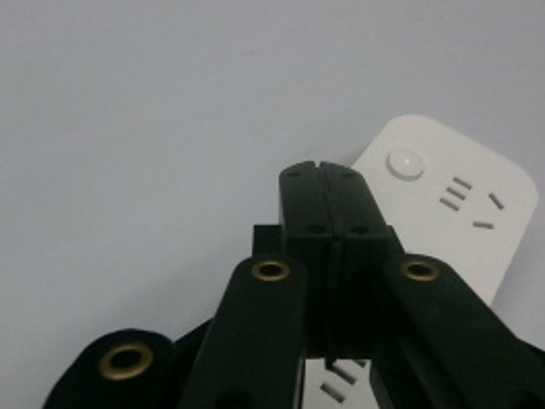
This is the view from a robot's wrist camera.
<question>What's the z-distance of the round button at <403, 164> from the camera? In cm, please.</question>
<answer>18 cm from the camera.</answer>
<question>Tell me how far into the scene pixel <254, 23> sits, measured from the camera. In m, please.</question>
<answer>It's roughly 0.28 m from the lens.</answer>
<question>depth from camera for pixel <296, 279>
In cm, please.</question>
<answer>I'd say 8 cm.</answer>
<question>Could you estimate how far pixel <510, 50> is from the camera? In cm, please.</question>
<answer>28 cm, roughly.</answer>
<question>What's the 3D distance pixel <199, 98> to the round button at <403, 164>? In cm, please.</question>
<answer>Straight line: 12 cm.</answer>
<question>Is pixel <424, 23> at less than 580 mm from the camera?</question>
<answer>Yes</answer>
